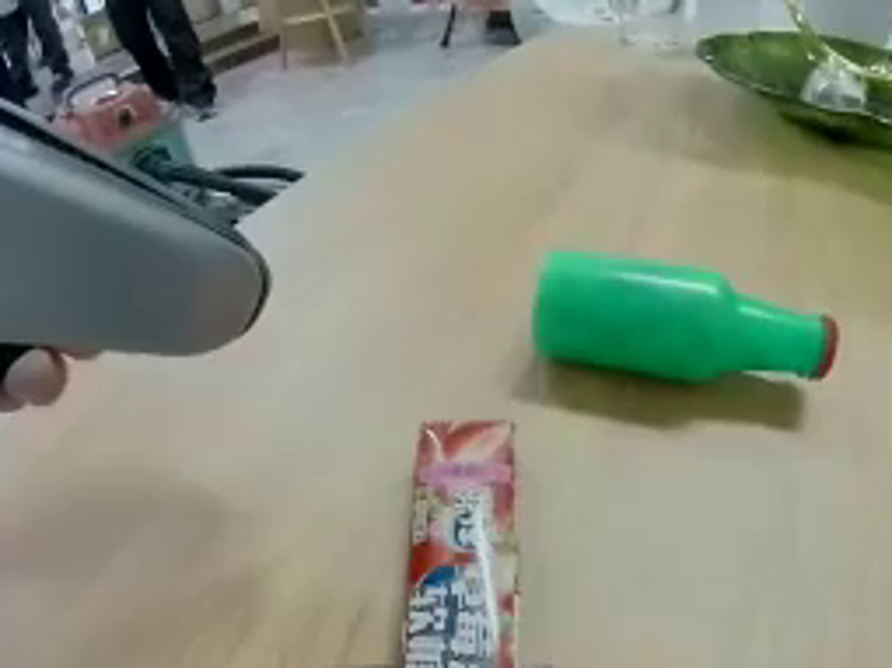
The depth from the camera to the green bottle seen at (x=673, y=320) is 14.9 centimeters.
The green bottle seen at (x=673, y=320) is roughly 3.5 centimeters across.
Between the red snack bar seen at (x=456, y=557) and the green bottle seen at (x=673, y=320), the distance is 9.2 centimeters.
